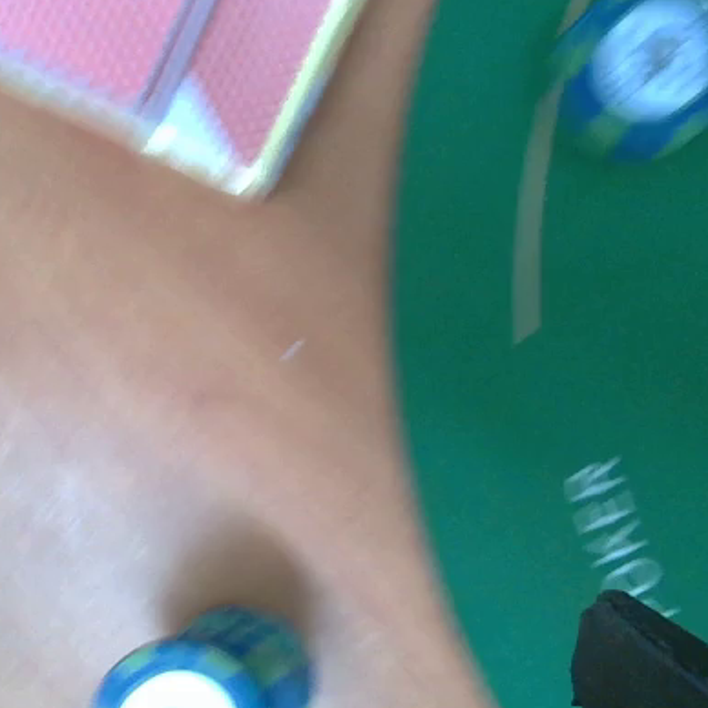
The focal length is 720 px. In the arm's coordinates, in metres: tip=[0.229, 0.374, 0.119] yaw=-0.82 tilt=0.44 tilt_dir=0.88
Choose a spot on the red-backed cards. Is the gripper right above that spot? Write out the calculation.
Red-backed cards: at (92, 24)
Spot straight below the gripper: (297, 489)
Error right in the picture ~ -0.047 m
Error up in the picture ~ 0.111 m
Picture right, in the arm's axes = (cos(yaw), sin(yaw)) = (cos(-0.82), sin(-0.82)) = (0.682, -0.731)
Picture up, in the arm's axes = (-sin(yaw), cos(yaw)) = (0.731, 0.682)
Move = error right * picture right + error up * picture up = -0.047 * (0.682, -0.731) + 0.111 * (0.731, 0.682) = (0.049, 0.110) m
Target = tip + move = (0.229, 0.374) + (0.049, 0.110) = (0.278, 0.484) m
Distance to move = sqrt(0.049**2 + 0.110**2) = 0.120 m
Lined up (within 0.02 m)? 0.120 >= 0.02, so no
